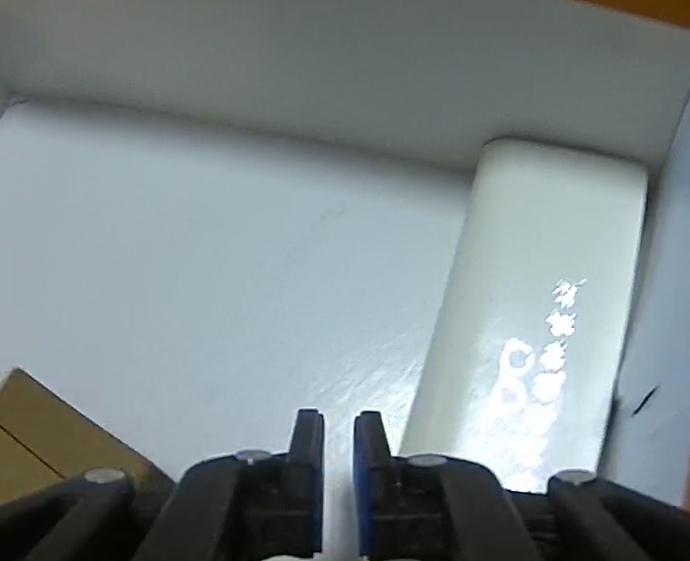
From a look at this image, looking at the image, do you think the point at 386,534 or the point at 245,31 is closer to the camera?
the point at 386,534

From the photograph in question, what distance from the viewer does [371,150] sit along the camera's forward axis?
257mm

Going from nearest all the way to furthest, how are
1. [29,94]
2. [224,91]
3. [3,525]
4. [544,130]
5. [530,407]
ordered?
[3,525], [530,407], [544,130], [224,91], [29,94]

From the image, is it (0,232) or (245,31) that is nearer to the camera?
(245,31)

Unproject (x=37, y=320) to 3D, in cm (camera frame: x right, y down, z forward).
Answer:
(-12.4, 1.6, 25.8)

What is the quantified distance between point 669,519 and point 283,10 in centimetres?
17.8

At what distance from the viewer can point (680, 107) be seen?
17.9cm

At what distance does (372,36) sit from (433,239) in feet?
0.254

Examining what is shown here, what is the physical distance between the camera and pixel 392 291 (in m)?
0.240

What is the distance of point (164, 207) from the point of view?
0.876 ft

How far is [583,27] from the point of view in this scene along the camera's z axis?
0.166 metres

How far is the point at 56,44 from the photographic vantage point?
9.90 inches

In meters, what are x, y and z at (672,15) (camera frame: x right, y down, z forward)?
(0.083, -0.066, 0.149)

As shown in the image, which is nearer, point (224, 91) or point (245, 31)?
point (245, 31)

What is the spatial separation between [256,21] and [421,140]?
7.3 centimetres

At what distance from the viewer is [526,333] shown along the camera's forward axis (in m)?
0.201

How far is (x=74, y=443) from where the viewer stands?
0.556 ft

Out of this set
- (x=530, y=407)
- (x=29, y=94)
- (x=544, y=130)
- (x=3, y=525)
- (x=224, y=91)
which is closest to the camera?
(x=3, y=525)

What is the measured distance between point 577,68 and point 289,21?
89mm

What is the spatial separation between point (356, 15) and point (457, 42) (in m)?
0.031

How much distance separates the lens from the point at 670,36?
0.156 m

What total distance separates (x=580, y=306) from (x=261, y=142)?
141 millimetres

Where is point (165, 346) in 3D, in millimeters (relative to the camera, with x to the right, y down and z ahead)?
(-66, 24, 246)
